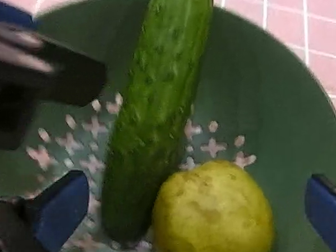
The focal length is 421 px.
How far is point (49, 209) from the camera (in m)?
0.099
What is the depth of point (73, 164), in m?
0.257
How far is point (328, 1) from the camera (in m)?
0.399
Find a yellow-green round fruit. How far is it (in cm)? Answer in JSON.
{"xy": [213, 220], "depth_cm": 18.8}
